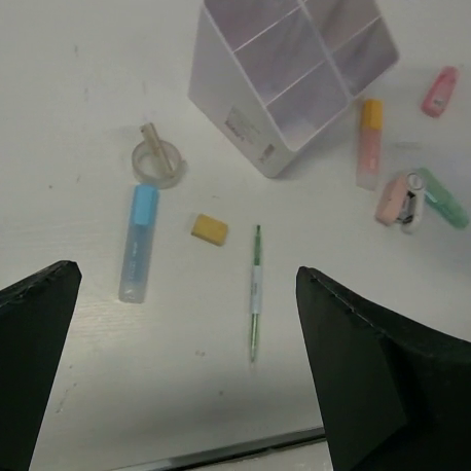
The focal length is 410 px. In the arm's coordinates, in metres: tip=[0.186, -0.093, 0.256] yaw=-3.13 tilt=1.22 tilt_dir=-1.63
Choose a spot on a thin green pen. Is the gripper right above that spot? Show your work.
Thin green pen: pixel (257, 275)
Where the gripper would land: (146, 330)
Error right in the picture ≈ 0.109 m
Error up in the picture ≈ 0.058 m
Picture right, in the arm's axes = (cos(yaw), sin(yaw)) = (cos(-3.13), sin(-3.13)) = (-1.000, -0.012)
Picture up, in the arm's axes = (-sin(yaw), cos(yaw)) = (0.012, -1.000)
Move = error right · picture right + error up · picture up = 0.109 · (-1.000, -0.012) + 0.058 · (0.012, -1.000) = (-0.108, -0.059) m
Target = tip + move = (0.186, -0.093) + (-0.108, -0.059) = (0.078, -0.152) m
Distance to move = √((-0.108)² + (-0.059)²) = 0.123 m
Lined up (within 0.02 m)? 0.123 ≥ 0.02, so no
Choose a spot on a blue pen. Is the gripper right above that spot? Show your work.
Blue pen: pixel (145, 193)
Where the gripper would land: (146, 330)
Error right in the picture ≈ -0.008 m
Error up in the picture ≈ 0.131 m
Picture right, in the arm's axes = (cos(yaw), sin(yaw)) = (cos(-3.13), sin(-3.13)) = (-1.000, -0.012)
Picture up, in the arm's axes = (-sin(yaw), cos(yaw)) = (0.012, -1.000)
Move = error right · picture right + error up · picture up = -0.008 · (-1.000, -0.012) + 0.131 · (0.012, -1.000) = (0.010, -0.131) m
Target = tip + move = (0.186, -0.093) + (0.010, -0.131) = (0.196, -0.224) m
Distance to move = √(0.010² + (-0.131)²) = 0.131 m
Lined up (within 0.02 m)? 0.131 ≥ 0.02, so no
